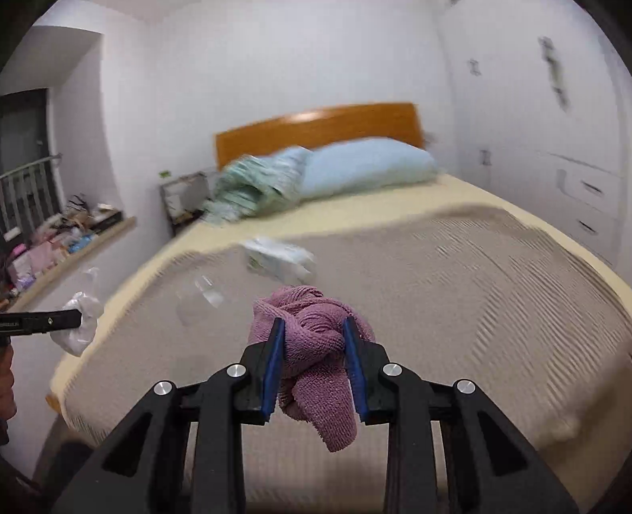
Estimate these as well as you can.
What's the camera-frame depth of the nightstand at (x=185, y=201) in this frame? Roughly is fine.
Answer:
About 186 cm.
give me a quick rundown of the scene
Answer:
A bedroom seen from a gripper's wrist camera, with the jaws pinching a bunched mauve cloth in front of a bed. The bed has a wooden headboard, pale blue pillows and a beige cover with a clear plastic-looking item on it. There's a cluttered windowsill on the left, white cabinets on the right, and part of another gripper holding something clear at the left edge.
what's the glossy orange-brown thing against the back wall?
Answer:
It's the bed's wooden headboard.
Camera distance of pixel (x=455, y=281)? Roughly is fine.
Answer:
About 49 cm.
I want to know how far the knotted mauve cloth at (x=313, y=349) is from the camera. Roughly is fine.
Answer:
About 11 cm.
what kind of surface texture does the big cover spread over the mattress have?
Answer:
ribbed, fine ridges
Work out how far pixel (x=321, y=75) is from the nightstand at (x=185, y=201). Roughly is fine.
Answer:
About 157 cm.
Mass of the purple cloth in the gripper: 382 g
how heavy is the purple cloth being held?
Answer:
382 g
